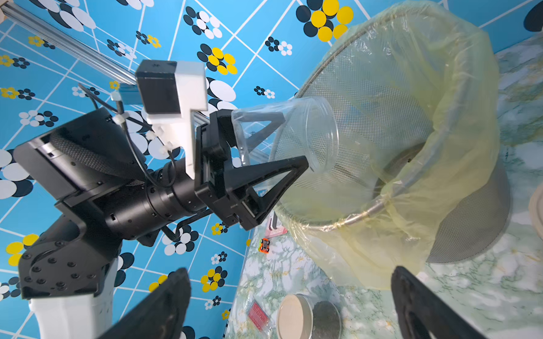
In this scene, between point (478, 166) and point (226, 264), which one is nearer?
point (478, 166)

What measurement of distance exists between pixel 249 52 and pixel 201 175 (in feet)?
1.554

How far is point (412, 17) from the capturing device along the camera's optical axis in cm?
20.7

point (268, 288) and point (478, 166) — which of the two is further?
point (268, 288)

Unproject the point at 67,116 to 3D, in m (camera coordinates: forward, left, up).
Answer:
(0.696, 0.652, 0.160)

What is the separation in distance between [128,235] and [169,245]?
616 millimetres

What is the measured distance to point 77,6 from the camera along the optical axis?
607 millimetres

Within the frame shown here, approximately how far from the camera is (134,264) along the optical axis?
728 millimetres

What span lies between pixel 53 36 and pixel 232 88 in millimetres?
588

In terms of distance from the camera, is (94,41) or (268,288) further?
(94,41)

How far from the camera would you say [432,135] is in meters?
0.139

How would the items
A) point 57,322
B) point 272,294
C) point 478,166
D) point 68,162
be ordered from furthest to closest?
1. point 272,294
2. point 57,322
3. point 68,162
4. point 478,166

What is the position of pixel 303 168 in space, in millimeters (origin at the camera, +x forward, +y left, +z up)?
(210, -34, 2)

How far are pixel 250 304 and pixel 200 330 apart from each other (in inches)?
11.36

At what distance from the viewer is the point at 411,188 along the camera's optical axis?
0.144 metres

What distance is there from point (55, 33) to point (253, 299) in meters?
1.025

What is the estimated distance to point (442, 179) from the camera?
147 mm

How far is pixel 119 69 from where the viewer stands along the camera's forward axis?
0.768 meters

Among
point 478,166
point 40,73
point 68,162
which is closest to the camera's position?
point 478,166

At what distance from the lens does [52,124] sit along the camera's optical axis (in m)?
0.673

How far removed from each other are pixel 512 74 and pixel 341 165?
33.2 cm

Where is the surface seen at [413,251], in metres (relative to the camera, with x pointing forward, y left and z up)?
(0.197, -0.140, -0.076)

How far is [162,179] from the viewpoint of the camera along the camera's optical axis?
0.229m
